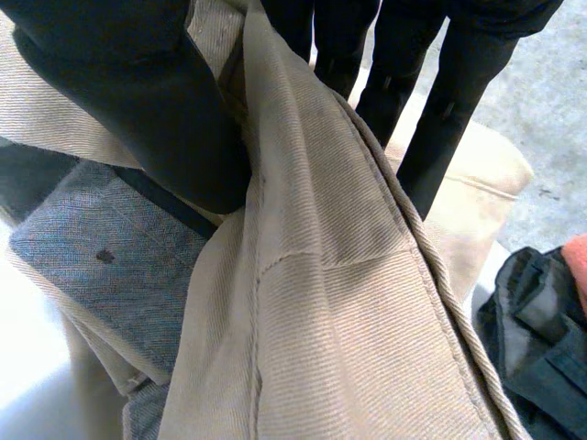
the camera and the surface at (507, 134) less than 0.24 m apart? no
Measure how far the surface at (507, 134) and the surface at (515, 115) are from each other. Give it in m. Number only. 0.03
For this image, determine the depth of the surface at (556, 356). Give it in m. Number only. 0.22
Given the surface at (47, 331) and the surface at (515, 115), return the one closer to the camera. surface at (47, 331)
